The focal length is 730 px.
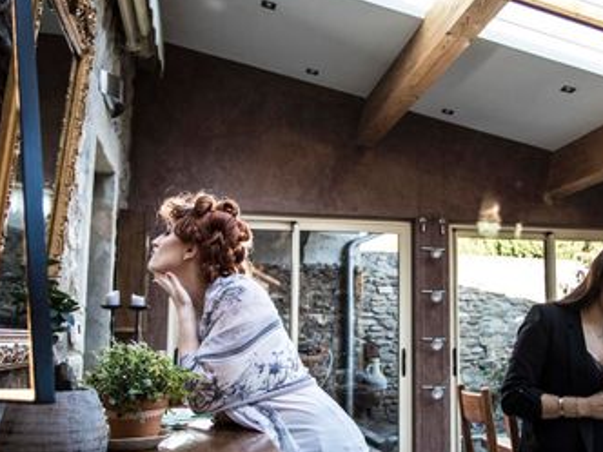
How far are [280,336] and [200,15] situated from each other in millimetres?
3446

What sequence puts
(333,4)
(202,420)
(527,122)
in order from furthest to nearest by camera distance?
(527,122) > (333,4) > (202,420)

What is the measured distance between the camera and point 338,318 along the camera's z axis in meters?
5.47

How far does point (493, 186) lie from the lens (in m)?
5.64

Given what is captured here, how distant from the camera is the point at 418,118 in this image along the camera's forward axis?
565 cm

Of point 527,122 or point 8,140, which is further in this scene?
point 527,122

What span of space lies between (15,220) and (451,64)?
10.7 feet

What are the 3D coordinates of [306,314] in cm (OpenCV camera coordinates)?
(4, 66, 546)

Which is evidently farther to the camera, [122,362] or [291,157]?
[291,157]

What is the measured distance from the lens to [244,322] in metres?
1.82

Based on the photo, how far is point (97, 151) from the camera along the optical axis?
361 centimetres

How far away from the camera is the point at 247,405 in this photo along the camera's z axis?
5.89 feet

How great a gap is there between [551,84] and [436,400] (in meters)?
2.43

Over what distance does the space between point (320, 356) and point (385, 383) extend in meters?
0.54

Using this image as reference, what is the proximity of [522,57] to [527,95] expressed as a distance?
0.55m

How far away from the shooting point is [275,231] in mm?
5499

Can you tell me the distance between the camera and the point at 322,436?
178 centimetres

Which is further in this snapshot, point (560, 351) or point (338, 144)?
point (338, 144)

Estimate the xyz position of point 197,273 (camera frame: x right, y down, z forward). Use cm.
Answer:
(-28, 13, 206)

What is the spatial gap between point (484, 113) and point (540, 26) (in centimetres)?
124

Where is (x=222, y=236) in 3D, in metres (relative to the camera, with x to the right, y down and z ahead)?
(-0.21, 0.03, 1.99)

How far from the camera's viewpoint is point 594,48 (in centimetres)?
414

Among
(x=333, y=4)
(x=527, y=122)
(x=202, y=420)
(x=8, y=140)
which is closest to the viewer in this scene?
(x=8, y=140)
